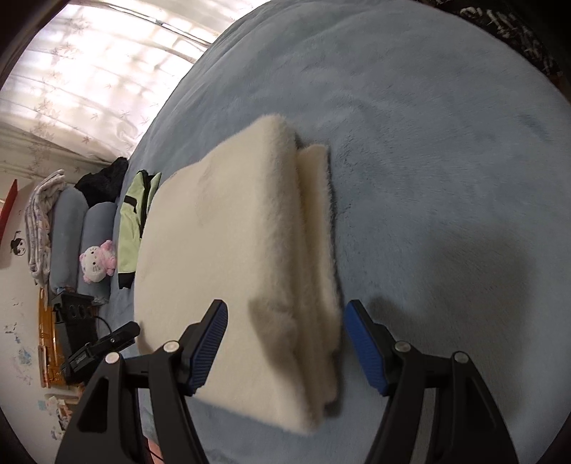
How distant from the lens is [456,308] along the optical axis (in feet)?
0.32

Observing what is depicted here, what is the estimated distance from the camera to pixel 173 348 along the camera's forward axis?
7.0cm

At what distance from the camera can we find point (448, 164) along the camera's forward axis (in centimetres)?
11.6

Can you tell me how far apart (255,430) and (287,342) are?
0.509 ft

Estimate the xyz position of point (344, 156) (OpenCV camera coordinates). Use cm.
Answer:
(5.1, -7.7, 17.4)

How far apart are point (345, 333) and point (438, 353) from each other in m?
0.07

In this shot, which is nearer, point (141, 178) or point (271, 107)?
point (271, 107)

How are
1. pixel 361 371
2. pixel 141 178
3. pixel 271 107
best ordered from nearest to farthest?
pixel 361 371 < pixel 271 107 < pixel 141 178

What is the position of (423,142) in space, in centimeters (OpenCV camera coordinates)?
(10.5, -7.9, 13.0)

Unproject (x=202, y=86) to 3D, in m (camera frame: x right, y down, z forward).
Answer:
(-0.244, -0.467, 0.482)

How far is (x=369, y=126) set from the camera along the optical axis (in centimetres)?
16.2

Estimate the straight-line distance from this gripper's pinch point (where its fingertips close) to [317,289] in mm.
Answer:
35

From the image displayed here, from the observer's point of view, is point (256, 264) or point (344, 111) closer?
point (256, 264)

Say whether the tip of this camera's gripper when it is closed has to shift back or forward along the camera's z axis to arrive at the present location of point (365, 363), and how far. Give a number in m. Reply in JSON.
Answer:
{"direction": "back", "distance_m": 0.051}

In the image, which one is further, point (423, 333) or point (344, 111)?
point (344, 111)

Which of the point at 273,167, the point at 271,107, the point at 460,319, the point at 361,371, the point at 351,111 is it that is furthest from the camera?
the point at 271,107

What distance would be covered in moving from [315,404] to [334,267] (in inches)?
3.98

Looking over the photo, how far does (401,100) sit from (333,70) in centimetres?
11.2

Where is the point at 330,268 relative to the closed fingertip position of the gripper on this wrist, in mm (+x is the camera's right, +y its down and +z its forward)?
(32, -19, 31)

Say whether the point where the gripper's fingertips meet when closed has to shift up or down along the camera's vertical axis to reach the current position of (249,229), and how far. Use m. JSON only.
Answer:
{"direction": "up", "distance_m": 0.048}

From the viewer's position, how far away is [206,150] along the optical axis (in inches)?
13.65

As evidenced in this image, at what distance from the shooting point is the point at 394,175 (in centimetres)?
14.3

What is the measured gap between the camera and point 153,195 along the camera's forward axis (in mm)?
484

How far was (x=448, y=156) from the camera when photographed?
0.12 metres

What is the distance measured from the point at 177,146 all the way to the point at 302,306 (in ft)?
1.72

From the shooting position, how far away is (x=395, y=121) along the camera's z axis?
0.481 ft
